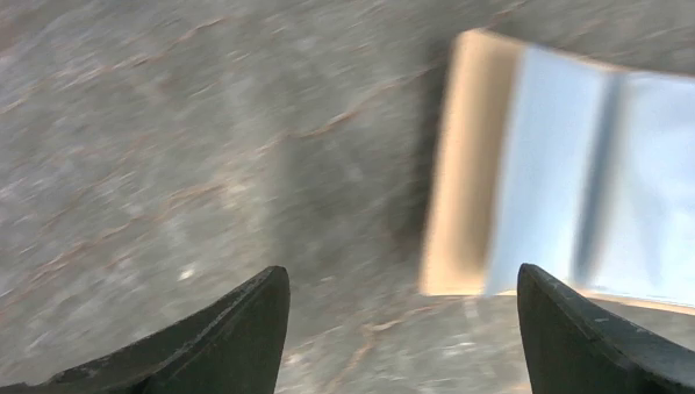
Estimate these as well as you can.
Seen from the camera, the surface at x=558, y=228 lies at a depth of 207 millimeters.
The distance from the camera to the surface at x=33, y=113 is 208 millimeters.
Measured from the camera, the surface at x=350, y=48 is 207 millimeters away.
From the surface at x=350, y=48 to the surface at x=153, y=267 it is 121 millimeters.
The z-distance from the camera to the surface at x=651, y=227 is 201 millimeters.
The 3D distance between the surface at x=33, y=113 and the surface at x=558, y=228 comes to 215 millimeters.
